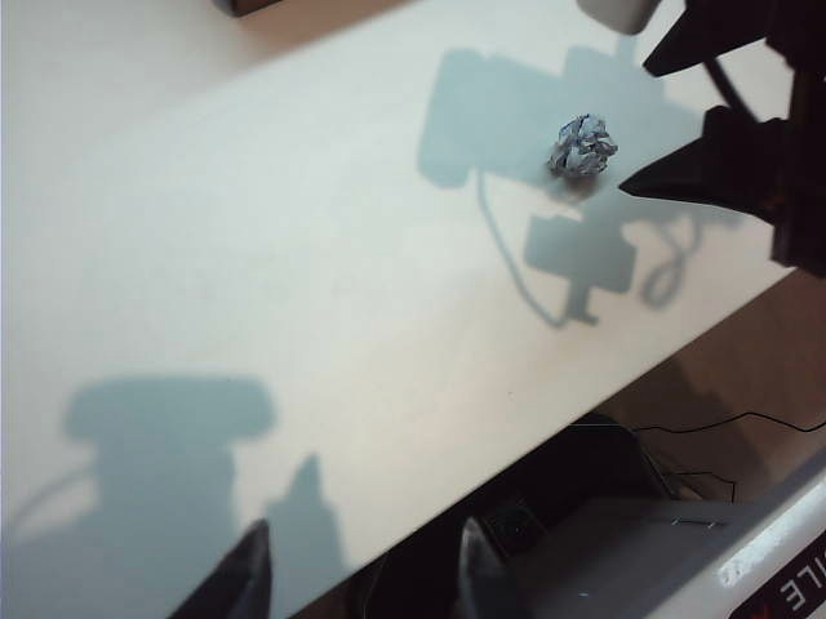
<question>How far is it, along the gripper's heading, from the fingertips to the ball?
A: 0.269 m B: 0.136 m C: 0.529 m D: 1.041 m</question>
<answer>A</answer>
<question>In the image from the wrist camera, what shift lines the gripper up on the ball?
A: left 0.096 m, up 0.001 m B: right 0.096 m, up 0.001 m</question>
<answer>B</answer>
